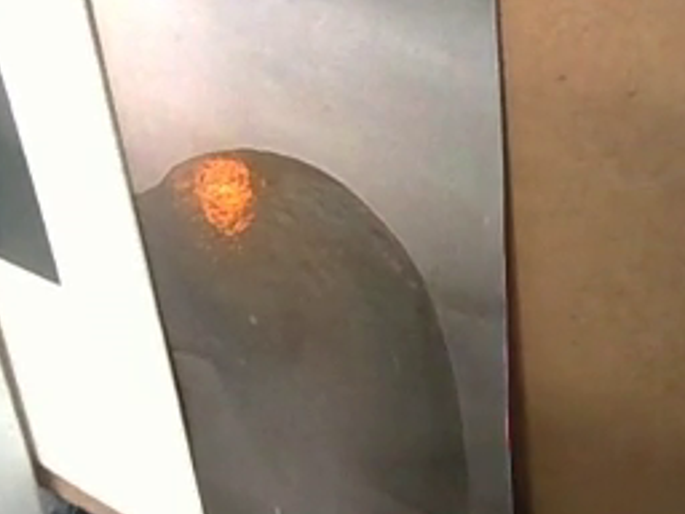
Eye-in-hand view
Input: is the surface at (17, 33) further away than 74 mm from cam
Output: yep
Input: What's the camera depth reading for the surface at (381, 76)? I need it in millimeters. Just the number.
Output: 132
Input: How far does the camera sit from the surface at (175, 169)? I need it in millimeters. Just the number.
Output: 164
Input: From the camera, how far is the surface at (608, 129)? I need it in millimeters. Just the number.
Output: 114
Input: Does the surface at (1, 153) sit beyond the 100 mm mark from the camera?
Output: yep
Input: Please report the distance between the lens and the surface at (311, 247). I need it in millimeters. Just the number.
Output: 152
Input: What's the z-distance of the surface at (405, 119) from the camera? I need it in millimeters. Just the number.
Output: 132
